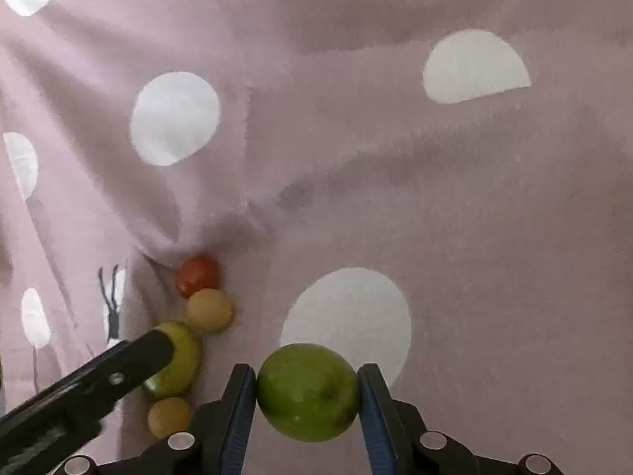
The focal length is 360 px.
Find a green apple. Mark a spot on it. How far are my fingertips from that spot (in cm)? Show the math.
Where the fingertips would meet: at (309, 380), depth ≈ 12.9 cm
Green apple: at (309, 392), depth ≈ 10.3 cm
Forward = object depth − fingertip depth = 10.3 − 12.9 = -2.6 cm
Right of the fingertips ≈ 0.0 cm
Down from the fingertips ≈ -0.4 cm
Straight-line distance = √(forward² + right² + down²) = √((-2.6)² + 0.0² + (-0.4)²) = 2.6 cm
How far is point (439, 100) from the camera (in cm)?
17.7
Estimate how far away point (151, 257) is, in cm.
21.8
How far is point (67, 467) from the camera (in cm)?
6.3
